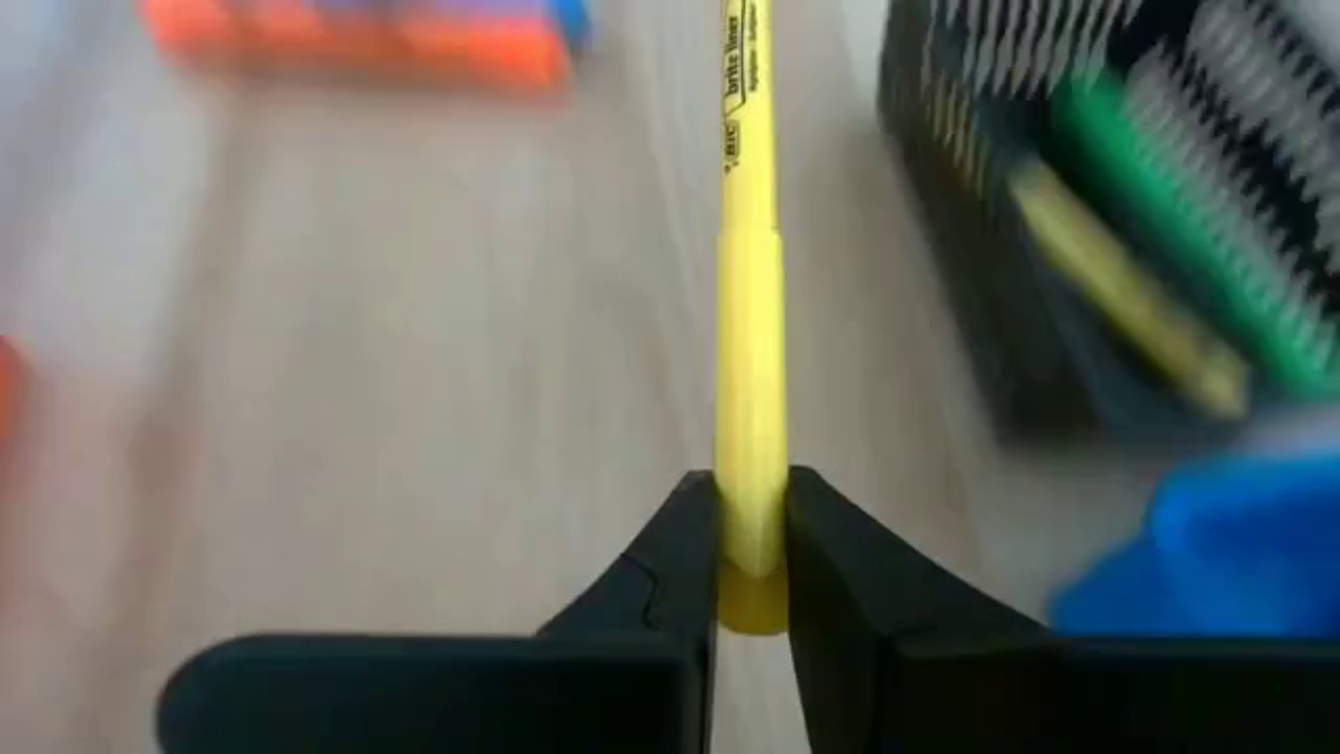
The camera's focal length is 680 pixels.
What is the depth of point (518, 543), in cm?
14.8
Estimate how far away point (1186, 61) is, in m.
0.213
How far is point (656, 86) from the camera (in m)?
0.213
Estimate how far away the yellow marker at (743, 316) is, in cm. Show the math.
True span: about 1.0 cm
Opposite edges: (719, 316), (782, 316)
Span in pixels = 782 - 719 = 63 px
Distance from the camera = focal length * true span / span in pixels = 680 * 1.0 / 63 = 10.8 cm
